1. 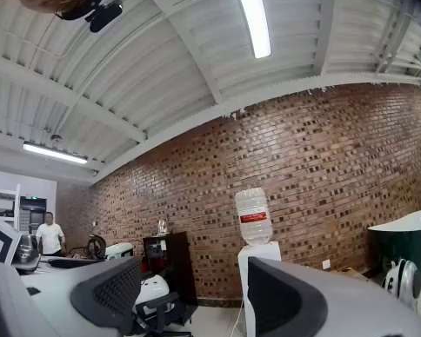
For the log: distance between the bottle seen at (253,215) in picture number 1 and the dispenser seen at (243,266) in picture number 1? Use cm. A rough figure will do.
37
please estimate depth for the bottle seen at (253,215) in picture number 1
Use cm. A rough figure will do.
88
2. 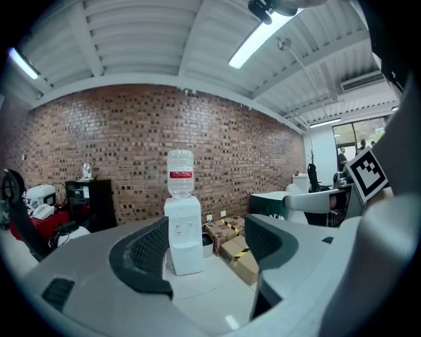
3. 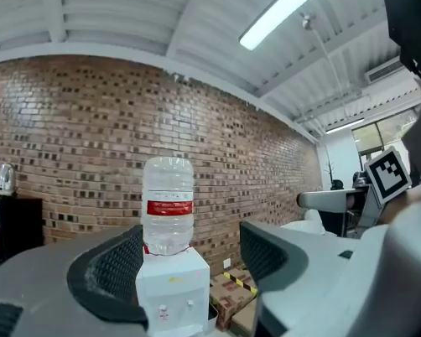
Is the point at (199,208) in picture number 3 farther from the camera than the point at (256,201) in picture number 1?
Yes
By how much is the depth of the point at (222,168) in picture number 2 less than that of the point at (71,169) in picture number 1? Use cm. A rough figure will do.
57
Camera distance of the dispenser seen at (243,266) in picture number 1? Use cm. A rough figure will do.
76
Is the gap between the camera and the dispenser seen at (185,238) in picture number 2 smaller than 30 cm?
No
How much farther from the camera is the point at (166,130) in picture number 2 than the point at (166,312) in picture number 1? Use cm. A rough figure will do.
63
